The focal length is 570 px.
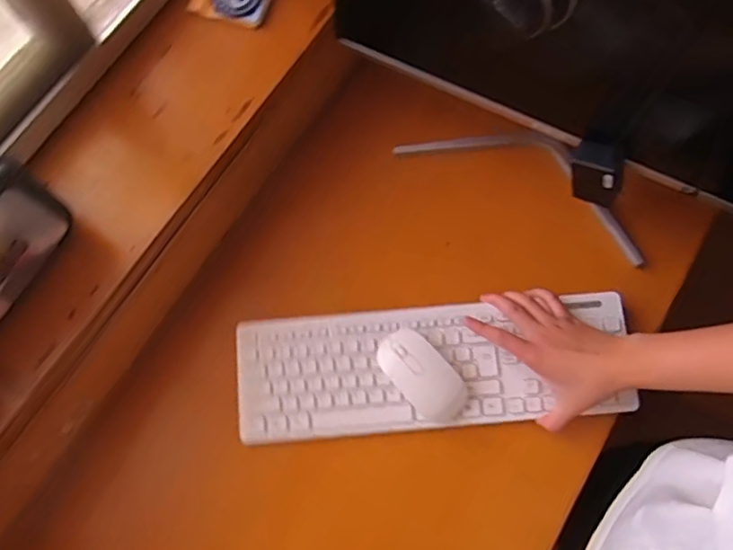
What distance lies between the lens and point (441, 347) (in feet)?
2.090

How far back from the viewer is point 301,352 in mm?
641

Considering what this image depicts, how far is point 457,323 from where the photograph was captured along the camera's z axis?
637mm

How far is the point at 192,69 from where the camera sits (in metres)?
0.641

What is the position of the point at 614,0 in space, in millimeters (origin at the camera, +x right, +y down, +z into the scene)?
(334, -369, 766)

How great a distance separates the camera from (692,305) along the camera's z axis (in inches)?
45.60

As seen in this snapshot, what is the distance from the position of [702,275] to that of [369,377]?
0.824 m

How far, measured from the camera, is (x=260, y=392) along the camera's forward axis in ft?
2.078

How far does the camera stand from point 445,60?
0.704 meters

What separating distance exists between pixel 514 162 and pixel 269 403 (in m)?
0.422

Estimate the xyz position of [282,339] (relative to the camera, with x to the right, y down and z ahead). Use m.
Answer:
(-0.095, 0.073, 0.645)

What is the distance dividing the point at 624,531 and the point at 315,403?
319 mm

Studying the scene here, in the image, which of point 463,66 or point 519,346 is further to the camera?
point 463,66

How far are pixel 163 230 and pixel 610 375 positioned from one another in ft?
1.586

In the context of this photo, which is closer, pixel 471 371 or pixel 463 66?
pixel 471 371

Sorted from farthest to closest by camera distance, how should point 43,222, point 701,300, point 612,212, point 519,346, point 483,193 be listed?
1. point 701,300
2. point 483,193
3. point 612,212
4. point 519,346
5. point 43,222

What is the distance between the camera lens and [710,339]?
49.1 centimetres

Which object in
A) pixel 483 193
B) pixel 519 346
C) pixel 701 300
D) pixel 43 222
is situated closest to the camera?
pixel 43 222

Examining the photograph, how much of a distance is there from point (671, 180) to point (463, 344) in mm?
280

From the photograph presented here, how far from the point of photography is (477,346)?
633mm

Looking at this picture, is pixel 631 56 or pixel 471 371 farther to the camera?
pixel 631 56

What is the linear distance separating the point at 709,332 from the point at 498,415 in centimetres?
22.2

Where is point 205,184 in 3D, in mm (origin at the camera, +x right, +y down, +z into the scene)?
(-179, -100, 632)
